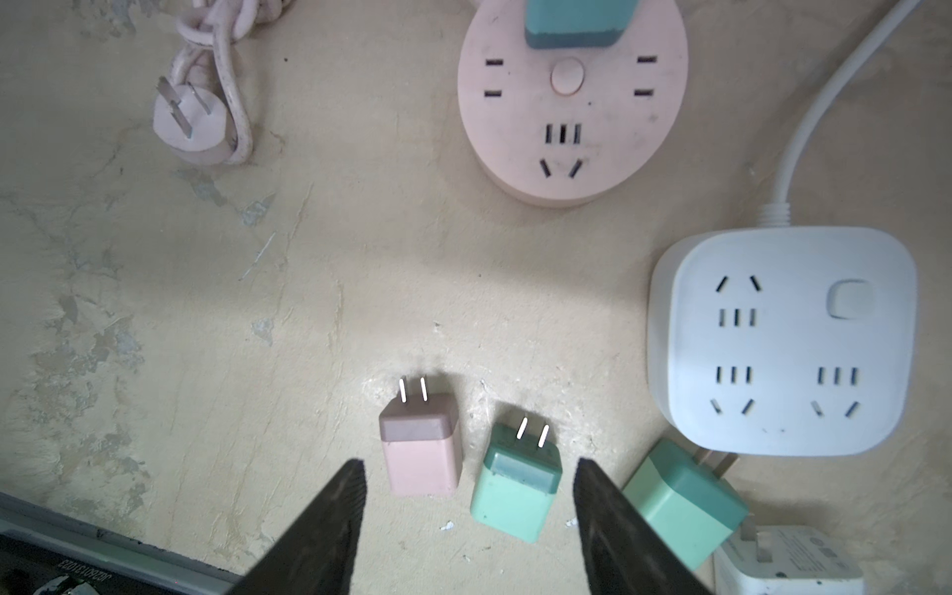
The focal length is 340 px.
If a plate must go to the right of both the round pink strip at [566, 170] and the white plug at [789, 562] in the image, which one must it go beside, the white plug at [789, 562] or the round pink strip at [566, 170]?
The white plug.

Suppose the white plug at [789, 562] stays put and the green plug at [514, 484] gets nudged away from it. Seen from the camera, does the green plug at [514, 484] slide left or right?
Left.

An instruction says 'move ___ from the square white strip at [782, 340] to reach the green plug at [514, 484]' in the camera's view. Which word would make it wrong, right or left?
Right.

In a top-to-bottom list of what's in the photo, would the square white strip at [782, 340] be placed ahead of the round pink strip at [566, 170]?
No.

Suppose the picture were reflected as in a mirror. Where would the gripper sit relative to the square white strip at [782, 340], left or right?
Right.

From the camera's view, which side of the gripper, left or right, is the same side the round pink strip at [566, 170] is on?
Right.

